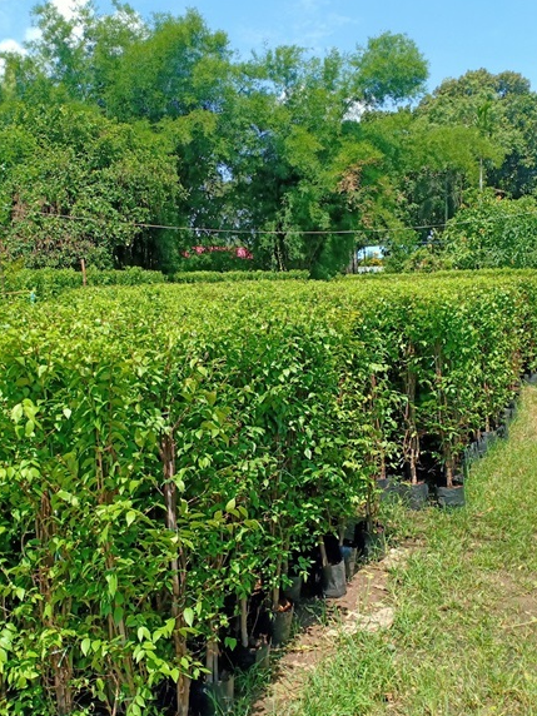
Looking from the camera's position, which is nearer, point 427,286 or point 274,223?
point 427,286

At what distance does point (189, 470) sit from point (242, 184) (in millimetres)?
29154

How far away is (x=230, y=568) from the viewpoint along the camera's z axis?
261 cm

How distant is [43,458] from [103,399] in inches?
9.7

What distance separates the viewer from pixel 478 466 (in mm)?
5580

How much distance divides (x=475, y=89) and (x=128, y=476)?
58.3 m

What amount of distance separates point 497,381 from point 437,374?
149 centimetres

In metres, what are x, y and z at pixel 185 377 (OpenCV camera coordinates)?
(-0.27, 0.06, 2.39)

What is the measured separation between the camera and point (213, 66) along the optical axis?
1103 inches

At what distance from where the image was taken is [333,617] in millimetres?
3521

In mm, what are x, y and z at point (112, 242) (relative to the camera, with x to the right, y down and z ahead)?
(-4687, -3467, 21971)

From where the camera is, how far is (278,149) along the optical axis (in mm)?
29584

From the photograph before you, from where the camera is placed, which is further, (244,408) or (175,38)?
(175,38)

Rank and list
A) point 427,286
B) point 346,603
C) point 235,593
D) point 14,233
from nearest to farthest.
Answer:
point 235,593 < point 346,603 < point 427,286 < point 14,233

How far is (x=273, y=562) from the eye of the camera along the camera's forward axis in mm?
3249

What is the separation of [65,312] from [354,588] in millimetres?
2203

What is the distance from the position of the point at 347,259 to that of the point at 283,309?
28698 millimetres

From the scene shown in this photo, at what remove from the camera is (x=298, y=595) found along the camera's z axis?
11.9 ft

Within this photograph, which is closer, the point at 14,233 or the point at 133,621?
the point at 133,621

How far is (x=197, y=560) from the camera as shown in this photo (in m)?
2.54

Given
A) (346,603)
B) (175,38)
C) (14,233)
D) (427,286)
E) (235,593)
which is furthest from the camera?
(175,38)

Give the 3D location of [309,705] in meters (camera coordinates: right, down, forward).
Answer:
(0.15, 1.27, 2.71)

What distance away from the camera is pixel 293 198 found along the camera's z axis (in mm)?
29385
